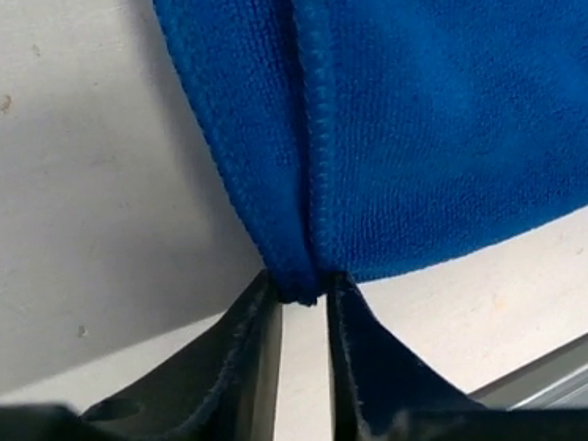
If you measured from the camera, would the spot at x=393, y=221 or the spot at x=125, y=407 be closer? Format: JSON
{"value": "spot at x=125, y=407"}
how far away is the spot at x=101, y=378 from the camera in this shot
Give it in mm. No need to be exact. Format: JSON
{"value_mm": 149}
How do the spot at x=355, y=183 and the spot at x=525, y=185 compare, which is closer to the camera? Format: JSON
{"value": "spot at x=355, y=183"}
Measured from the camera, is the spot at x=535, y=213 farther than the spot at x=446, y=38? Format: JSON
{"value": true}
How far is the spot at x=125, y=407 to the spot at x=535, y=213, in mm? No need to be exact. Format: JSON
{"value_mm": 124}
